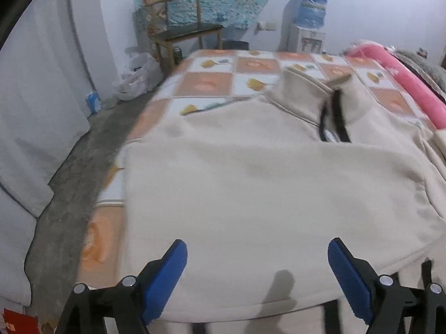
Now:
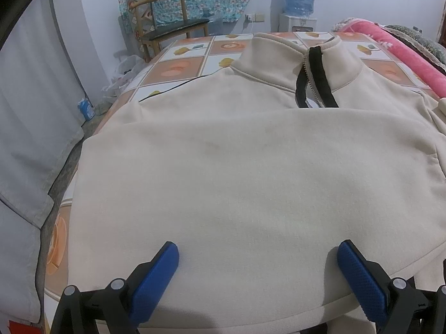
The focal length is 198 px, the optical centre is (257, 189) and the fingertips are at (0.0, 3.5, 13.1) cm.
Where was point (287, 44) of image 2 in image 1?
[314, 82]
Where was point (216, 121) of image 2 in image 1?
[259, 147]
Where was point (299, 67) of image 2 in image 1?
[322, 103]
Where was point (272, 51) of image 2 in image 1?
[300, 86]
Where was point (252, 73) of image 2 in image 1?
[283, 105]
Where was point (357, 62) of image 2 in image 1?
[369, 100]
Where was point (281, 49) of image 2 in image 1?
[308, 86]
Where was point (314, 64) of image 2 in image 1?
[335, 102]
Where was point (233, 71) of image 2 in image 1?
[267, 99]
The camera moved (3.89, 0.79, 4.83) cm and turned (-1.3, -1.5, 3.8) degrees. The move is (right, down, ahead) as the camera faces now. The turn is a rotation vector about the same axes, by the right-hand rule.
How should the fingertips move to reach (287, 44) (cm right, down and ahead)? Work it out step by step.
In image 1: (314, 82)
Lens distortion: too large to triangulate
Depth by eye ≈ 17.3 cm
Right of the camera ≈ 3.2 cm
Down from the camera ≈ -16.0 cm
Offset = (right, down, depth) − fingertips = (3.2, -16.0, 17.3) − (0.0, 3.5, 13.1) = (3.2, -19.5, 4.2) cm
Would the fingertips close on that exact spot? no
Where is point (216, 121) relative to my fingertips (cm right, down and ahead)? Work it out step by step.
In image 1: (259, 147)
Lens distortion: small
Corrected for the turn = (259, 147) rotated by (1.3, 1.5, -3.8) degrees = (261, 142)
Disparity in x = 261 − 216 = 45 px
Pixels from centre = 261 − 257 = 4 px
Depth = (focal length × move right − pixels from centre × move ahead) ÷ disparity = (198 × 3.89 − 4 × 4.83) ÷ 45 = (770.22 − 19.32) ÷ 45 = 750.9 ÷ 45 = 16.7 cm
Right of the camera ≈ -3.7 cm
Down from the camera ≈ -6.2 cm
Offset = (right, down, depth) − fingertips = (-3.7, -6.2, 16.7) − (0.0, 3.5, 13.1) = (-3.7, -9.7, 3.6) cm
Would the fingertips close on that exact spot? no
